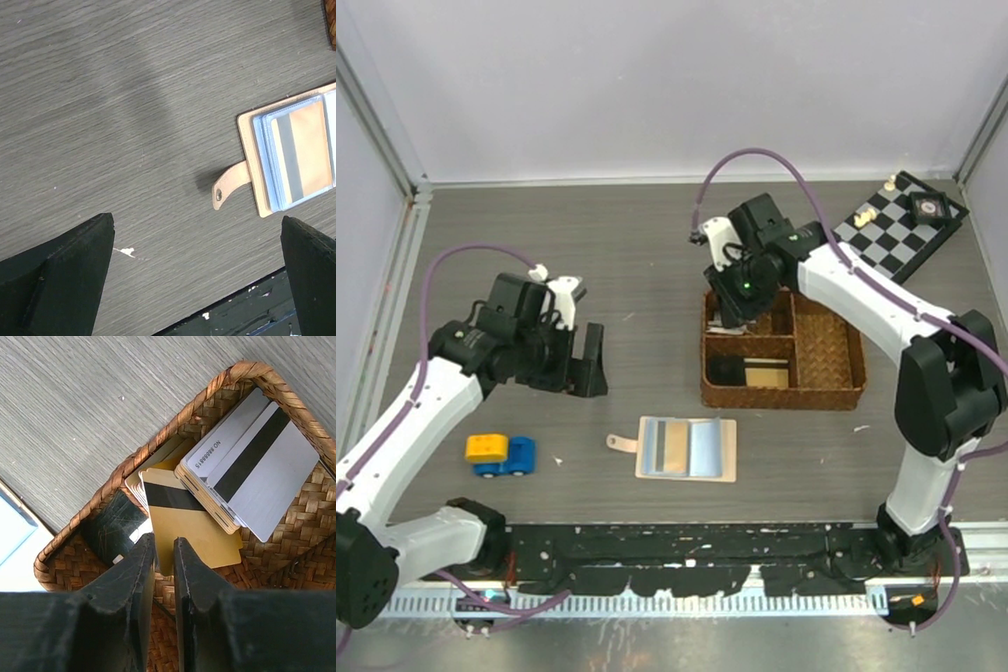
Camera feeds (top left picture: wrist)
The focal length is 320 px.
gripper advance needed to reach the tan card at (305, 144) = 13.1 centimetres.
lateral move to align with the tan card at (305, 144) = Right by 9.8 centimetres.
